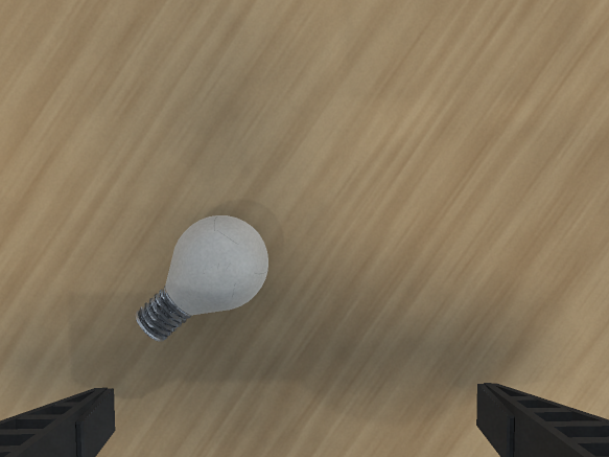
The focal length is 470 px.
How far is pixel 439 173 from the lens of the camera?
0.486ft

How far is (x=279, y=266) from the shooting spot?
0.488 feet

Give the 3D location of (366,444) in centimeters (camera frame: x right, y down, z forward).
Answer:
(2.0, 7.2, 15.6)

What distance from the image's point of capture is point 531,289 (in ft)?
0.50

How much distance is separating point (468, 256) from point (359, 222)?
3.7cm

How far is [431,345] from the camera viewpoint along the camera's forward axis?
15.3 cm

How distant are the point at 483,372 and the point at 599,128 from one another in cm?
8.7

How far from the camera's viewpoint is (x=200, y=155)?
5.69 inches

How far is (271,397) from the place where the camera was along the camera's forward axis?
15.3 centimetres

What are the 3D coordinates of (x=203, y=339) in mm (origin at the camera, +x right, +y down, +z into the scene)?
(-32, 35, 150)

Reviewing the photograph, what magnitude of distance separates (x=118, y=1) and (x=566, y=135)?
145 mm

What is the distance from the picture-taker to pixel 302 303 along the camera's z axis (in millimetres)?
150

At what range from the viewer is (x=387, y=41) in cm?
14.4

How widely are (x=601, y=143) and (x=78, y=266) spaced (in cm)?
17.0
